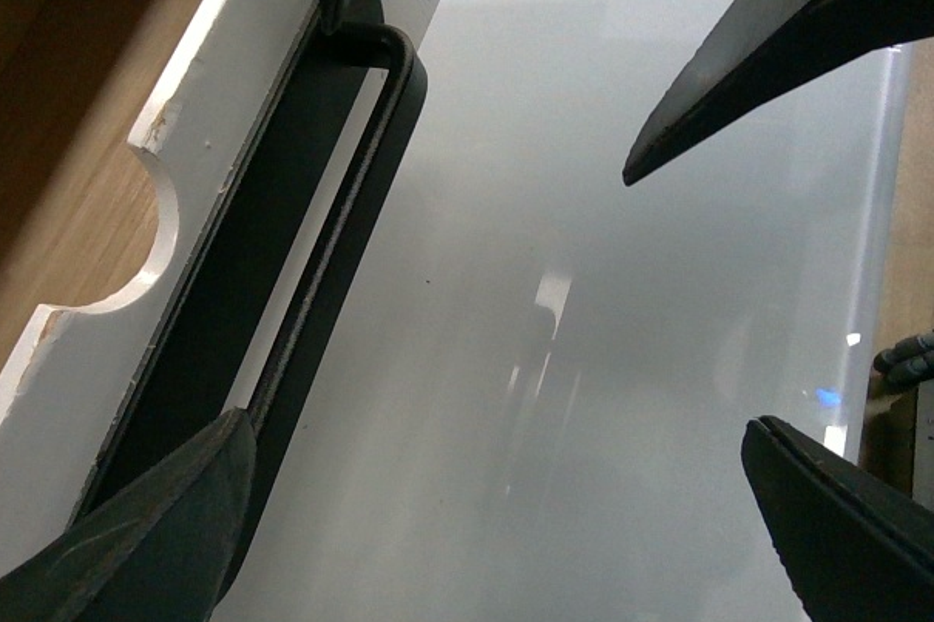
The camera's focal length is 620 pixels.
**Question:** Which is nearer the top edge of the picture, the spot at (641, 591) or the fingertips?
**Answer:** the fingertips

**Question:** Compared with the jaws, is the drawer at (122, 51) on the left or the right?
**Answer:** left

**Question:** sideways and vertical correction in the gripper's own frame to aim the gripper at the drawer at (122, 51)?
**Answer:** left 15.3 cm, then up 3.0 cm

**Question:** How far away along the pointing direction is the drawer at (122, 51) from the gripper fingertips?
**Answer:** 22.1 cm

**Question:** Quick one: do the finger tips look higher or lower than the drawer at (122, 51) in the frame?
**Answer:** lower

